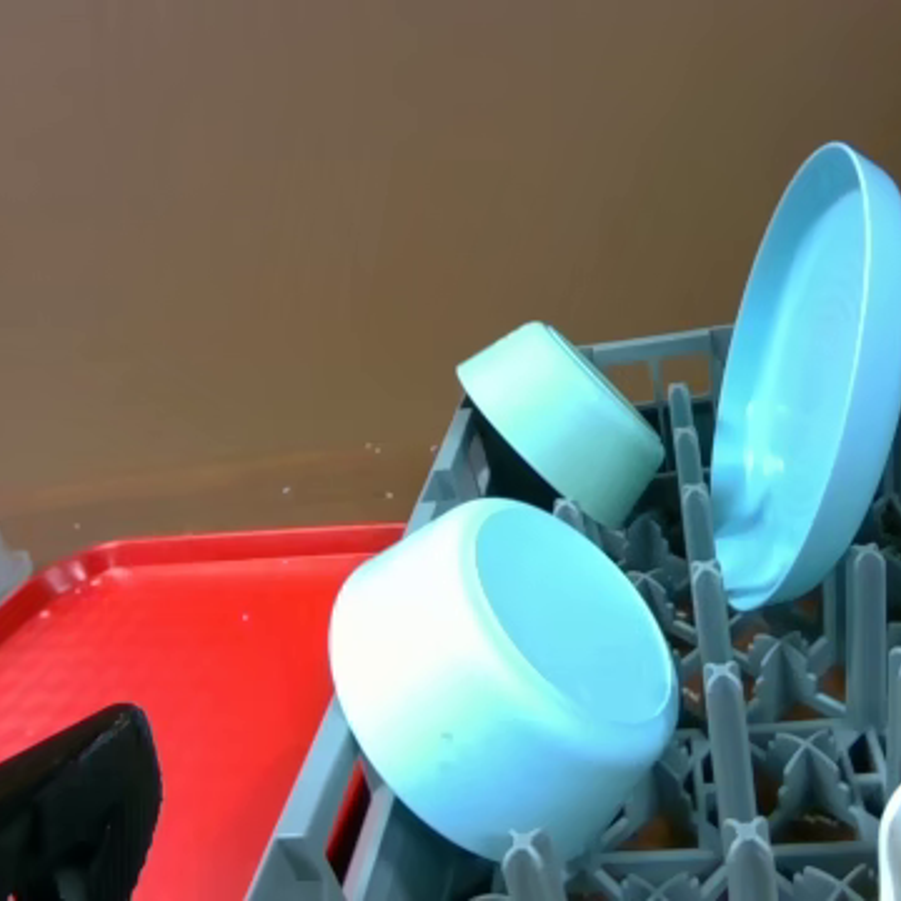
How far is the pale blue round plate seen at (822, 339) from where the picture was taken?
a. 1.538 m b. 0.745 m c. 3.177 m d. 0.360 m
d. 0.360 m
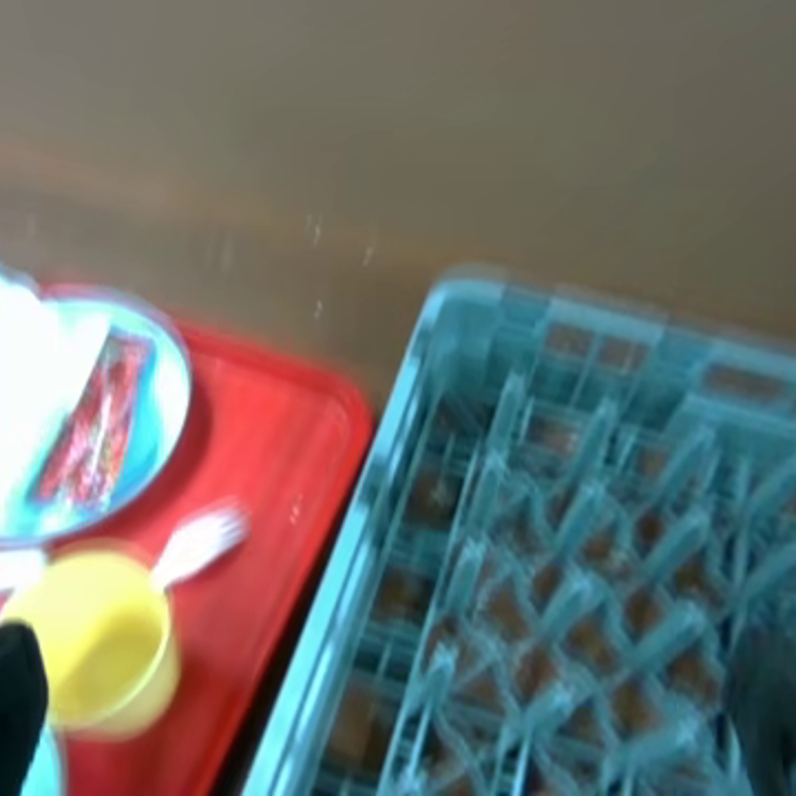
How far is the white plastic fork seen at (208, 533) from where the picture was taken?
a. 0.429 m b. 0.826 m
a. 0.429 m
